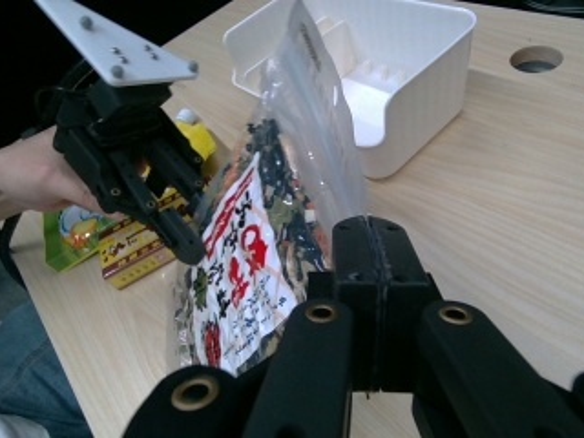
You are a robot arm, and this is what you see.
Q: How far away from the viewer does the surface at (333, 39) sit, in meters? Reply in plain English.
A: The camera's distance to the surface at (333, 39) comes out to 0.435 m.
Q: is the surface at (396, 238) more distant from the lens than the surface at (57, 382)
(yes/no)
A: no
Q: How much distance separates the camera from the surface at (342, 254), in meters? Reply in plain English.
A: The camera is separated from the surface at (342, 254) by 0.091 m.
